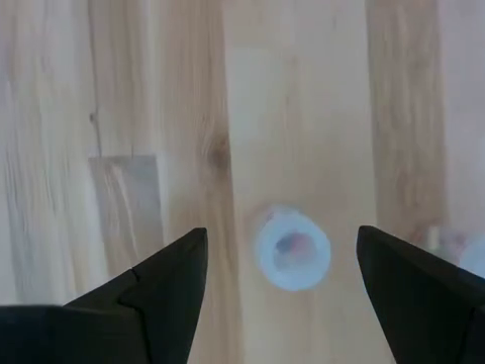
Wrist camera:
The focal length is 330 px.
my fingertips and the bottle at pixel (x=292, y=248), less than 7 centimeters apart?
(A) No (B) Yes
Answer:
(A) No
